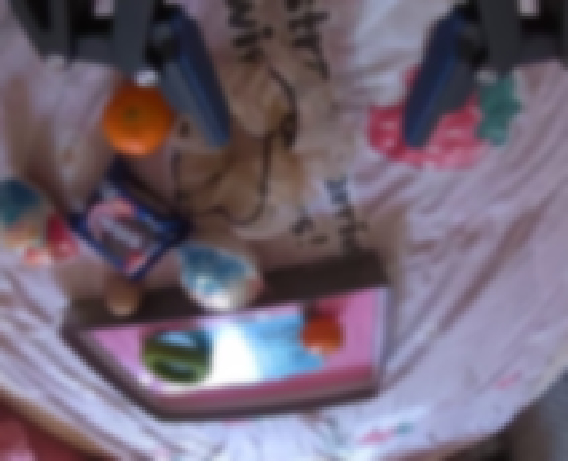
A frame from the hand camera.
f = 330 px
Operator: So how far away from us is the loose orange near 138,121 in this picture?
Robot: 15.4cm.
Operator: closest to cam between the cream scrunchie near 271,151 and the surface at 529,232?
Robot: The cream scrunchie near 271,151.
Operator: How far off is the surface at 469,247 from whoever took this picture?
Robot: 25.6cm.
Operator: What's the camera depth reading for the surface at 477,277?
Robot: 27.5cm.
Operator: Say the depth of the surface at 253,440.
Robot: 49.6cm.
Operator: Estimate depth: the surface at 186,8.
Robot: 13.8cm.
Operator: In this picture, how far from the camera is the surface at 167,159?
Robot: 18.7cm.
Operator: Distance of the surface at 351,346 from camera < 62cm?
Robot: Yes.
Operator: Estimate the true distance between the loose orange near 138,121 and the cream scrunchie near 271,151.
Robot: 7.5cm.
